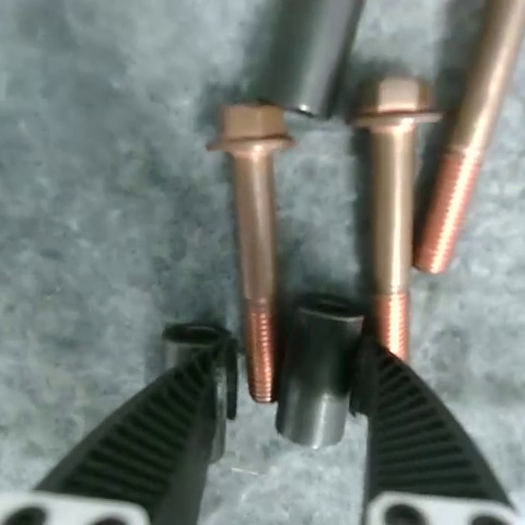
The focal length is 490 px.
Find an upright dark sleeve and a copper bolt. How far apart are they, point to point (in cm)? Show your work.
Upright dark sleeve: pixel (319, 372), depth ≈ 11.5 cm
Copper bolt: pixel (252, 231), depth ≈ 11.6 cm
Difference across the image ≈ 3.7 cm
Depth difference = 11.6 - 11.5 = 0.1 cm
Distance = √(difference across the image² + depth difference²) = √(3.7² + 0.1²) = 3.7 cm
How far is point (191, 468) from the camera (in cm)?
9.4
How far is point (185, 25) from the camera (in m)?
0.119
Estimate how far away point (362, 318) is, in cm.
11.7
